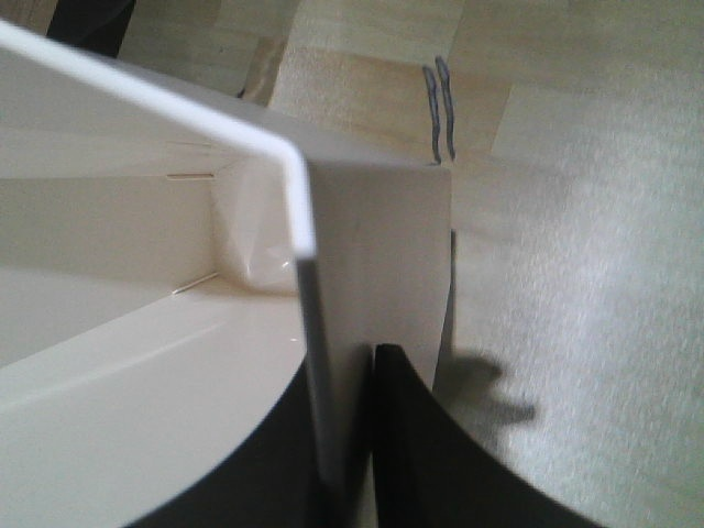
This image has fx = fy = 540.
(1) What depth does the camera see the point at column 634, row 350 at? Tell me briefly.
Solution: About 704 millimeters.
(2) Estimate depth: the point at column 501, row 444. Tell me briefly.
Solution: Its depth is about 790 millimeters.
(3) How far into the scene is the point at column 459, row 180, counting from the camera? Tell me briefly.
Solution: It's about 977 millimeters away.
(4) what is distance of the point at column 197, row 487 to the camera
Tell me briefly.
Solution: I'd say 73 millimeters.
